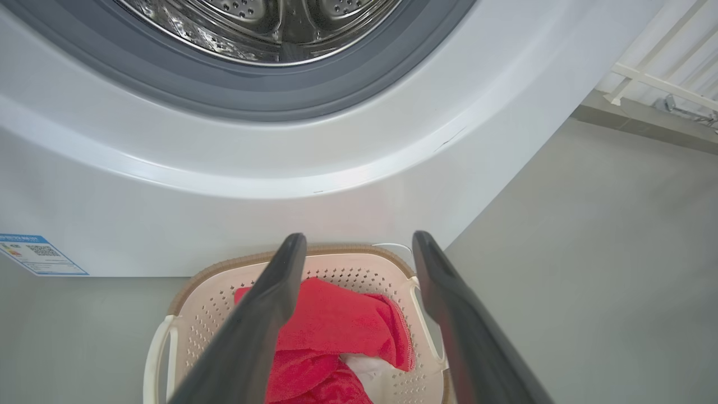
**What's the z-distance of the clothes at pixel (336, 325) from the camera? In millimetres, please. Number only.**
317

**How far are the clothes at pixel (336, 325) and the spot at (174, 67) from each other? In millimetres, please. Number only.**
302

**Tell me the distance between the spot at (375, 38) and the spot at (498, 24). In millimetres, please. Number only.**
90

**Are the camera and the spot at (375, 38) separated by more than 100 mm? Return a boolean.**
true

